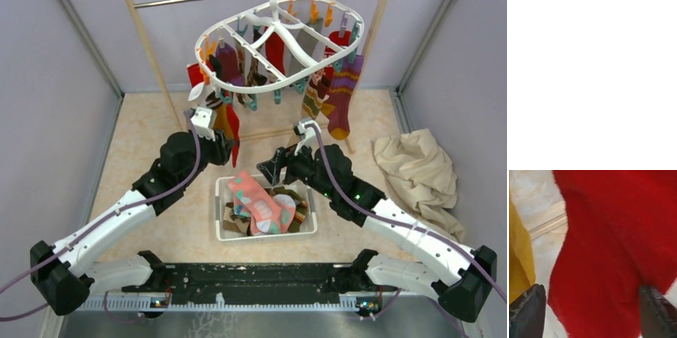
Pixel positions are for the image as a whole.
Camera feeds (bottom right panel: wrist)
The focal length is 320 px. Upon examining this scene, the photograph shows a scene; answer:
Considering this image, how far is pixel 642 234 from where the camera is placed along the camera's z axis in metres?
0.125

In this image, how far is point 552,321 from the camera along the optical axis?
16.19 inches

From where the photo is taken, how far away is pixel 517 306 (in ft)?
0.376

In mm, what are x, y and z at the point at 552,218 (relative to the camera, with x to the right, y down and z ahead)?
(-57, -51, 455)

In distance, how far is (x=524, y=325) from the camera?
0.106m

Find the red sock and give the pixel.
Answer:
(673, 177)

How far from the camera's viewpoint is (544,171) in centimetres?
52.3

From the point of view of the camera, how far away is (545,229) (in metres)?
0.462

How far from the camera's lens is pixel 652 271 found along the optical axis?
13.3cm

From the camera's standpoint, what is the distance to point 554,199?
50.0 cm
